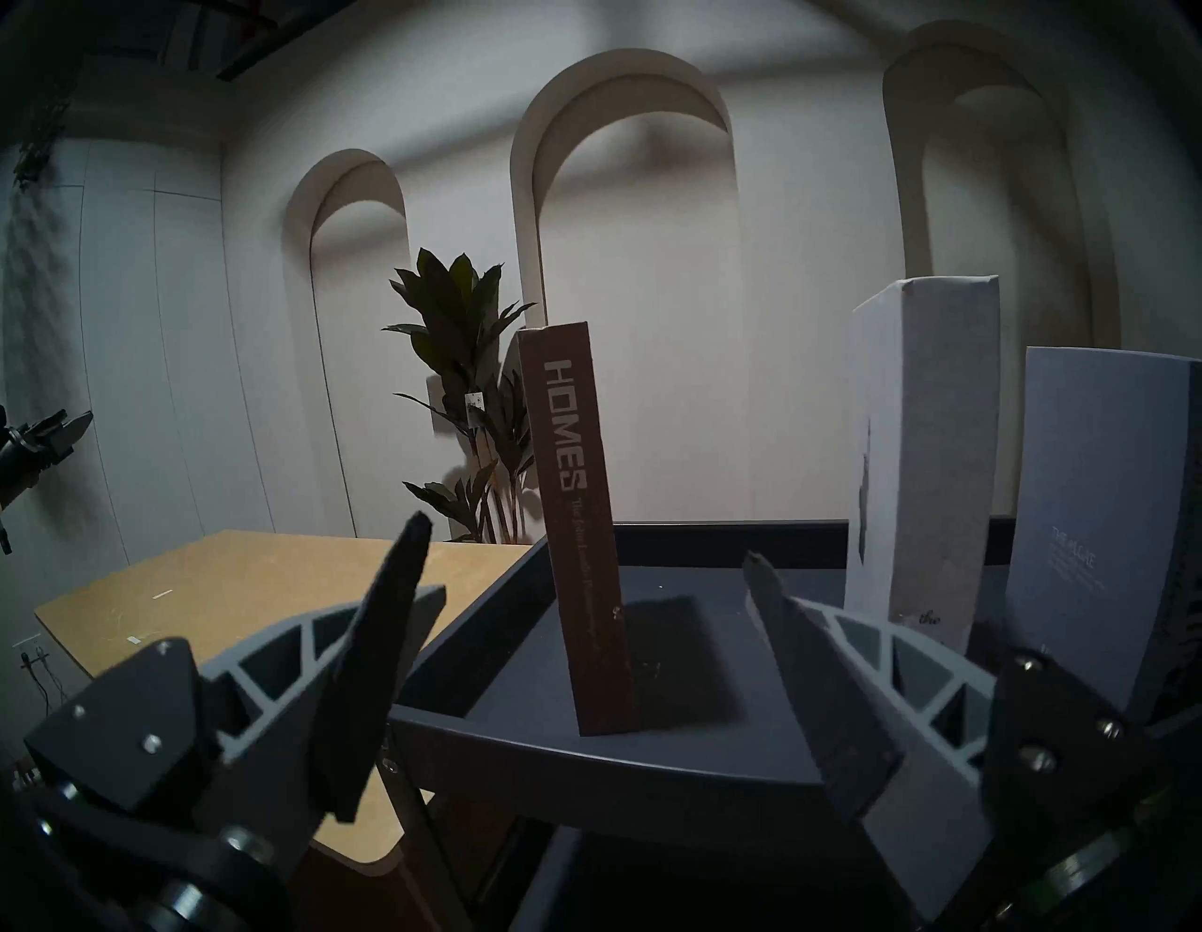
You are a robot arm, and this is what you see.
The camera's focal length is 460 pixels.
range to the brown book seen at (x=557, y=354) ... 9.9 in
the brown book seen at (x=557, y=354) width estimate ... 1.6 in
